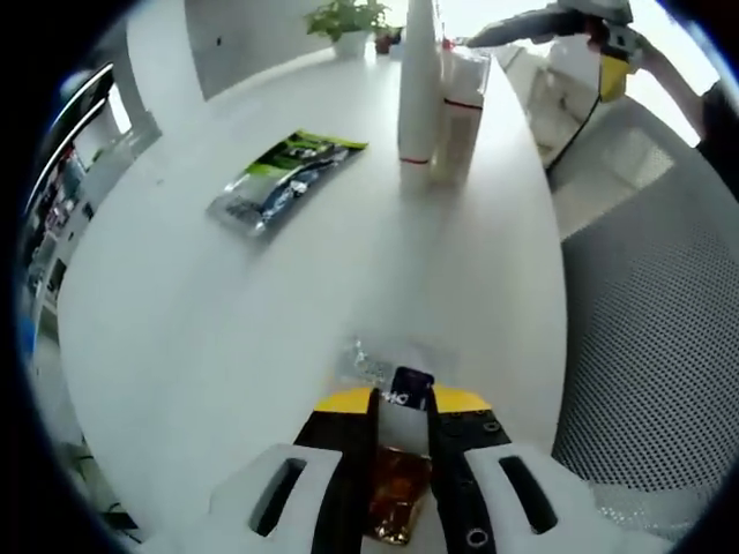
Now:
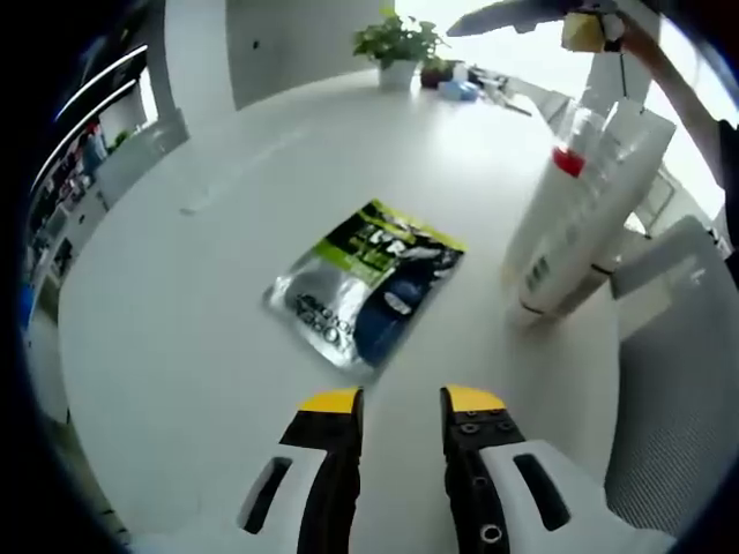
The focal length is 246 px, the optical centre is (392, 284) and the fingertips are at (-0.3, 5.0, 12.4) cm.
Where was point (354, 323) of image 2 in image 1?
[264, 205]
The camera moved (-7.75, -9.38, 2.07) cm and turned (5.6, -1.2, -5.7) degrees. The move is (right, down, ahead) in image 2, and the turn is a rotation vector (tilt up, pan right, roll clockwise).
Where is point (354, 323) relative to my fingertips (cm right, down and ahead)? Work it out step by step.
Same point in image 1: (264, 205)
Lens distortion: too large to triangulate
Depth ~ 18.0 cm
Right of the camera = (x - centre x) * depth / focal length = (354 - 392) * 18.0 / 246 = -2.8 cm
Down from the camera = (y - centre y) * depth / focal length = (323 - 284) * 18.0 / 246 = 2.9 cm
Offset = (right, down, depth) - fingertips = (-2.8, 2.9, 18.0) - (-0.3, 5.0, 12.4) = (-2.5, -2.1, 5.6) cm
Would closing now pinch that exact spot? no
